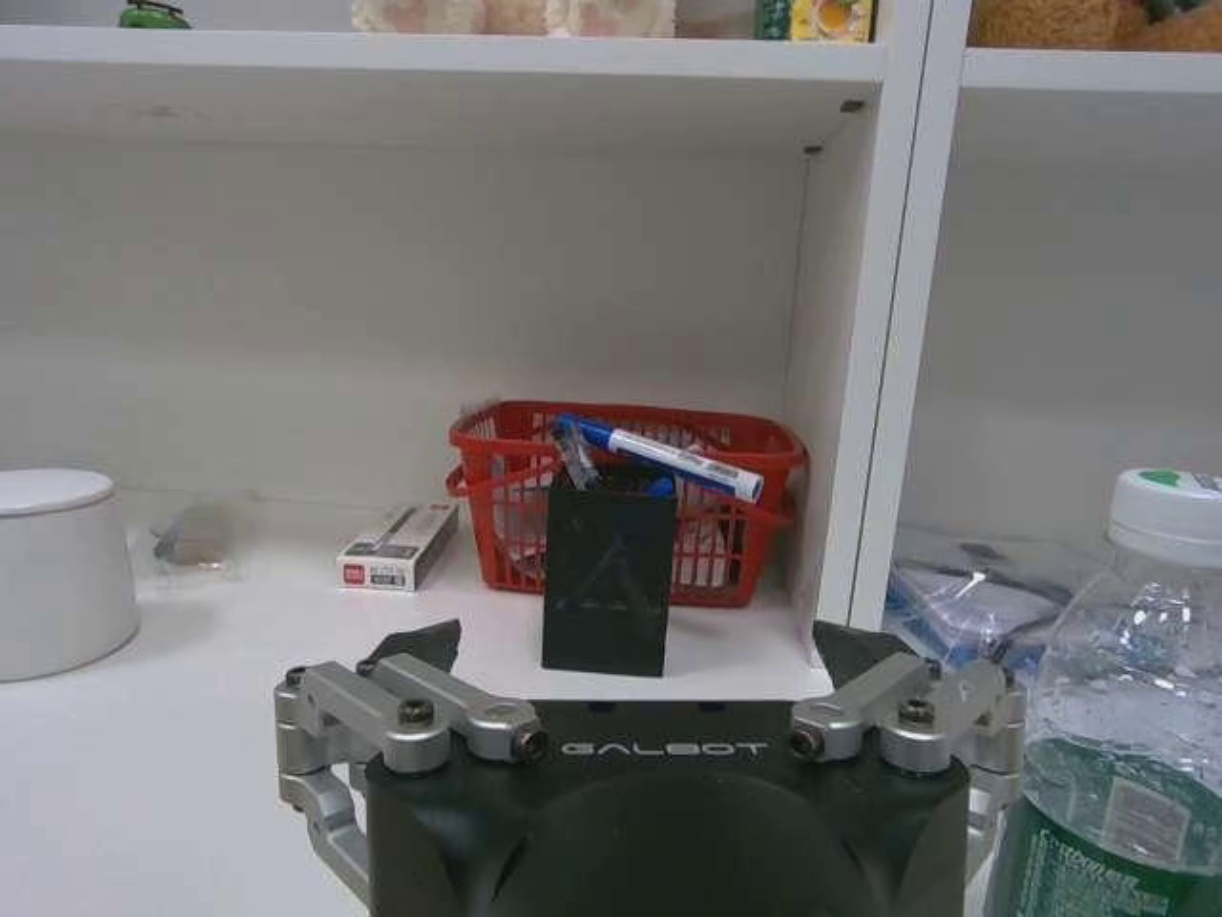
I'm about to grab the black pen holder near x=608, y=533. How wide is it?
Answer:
69 millimetres
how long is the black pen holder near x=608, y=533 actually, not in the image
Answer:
125 millimetres
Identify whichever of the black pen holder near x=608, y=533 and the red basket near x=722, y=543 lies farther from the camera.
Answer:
the red basket
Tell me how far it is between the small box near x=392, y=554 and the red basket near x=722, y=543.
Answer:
235 millimetres
